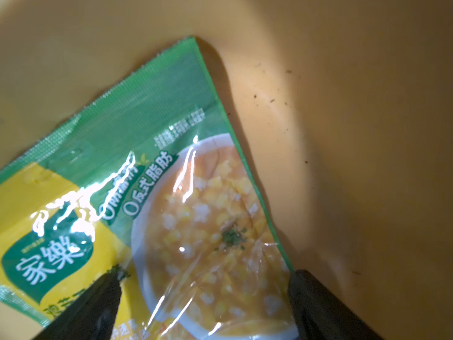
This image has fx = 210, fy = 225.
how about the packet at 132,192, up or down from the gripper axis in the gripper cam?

Up.

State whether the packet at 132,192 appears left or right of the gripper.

Left.

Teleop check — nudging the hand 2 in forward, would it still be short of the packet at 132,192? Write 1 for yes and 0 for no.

0

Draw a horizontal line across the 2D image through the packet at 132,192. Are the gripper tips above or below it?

Below.

